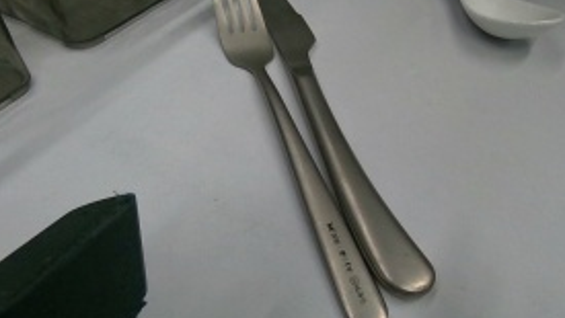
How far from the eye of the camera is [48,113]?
0.192m

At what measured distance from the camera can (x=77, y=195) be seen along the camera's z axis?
16.4 cm

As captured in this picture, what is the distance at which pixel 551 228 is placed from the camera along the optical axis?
6.15 inches

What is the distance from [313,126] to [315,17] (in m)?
0.087

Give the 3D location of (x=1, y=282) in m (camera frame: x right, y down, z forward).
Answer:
(-0.037, 0.016, 0.061)

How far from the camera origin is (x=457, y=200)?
0.539ft

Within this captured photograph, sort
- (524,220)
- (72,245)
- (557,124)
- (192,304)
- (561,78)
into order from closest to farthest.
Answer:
1. (72,245)
2. (192,304)
3. (524,220)
4. (557,124)
5. (561,78)

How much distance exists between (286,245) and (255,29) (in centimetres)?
12.4

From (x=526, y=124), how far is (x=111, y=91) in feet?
0.605

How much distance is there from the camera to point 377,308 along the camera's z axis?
0.438 ft

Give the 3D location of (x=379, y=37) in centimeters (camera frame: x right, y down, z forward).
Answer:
(5.1, -6.4, 23.4)

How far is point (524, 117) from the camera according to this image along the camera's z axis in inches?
7.71

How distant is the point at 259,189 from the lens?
167 mm

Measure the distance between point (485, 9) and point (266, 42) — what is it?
12.1 centimetres

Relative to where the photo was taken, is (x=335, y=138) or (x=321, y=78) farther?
(x=321, y=78)

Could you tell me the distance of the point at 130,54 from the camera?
0.219 meters

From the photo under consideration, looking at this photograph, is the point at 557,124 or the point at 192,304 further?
the point at 557,124
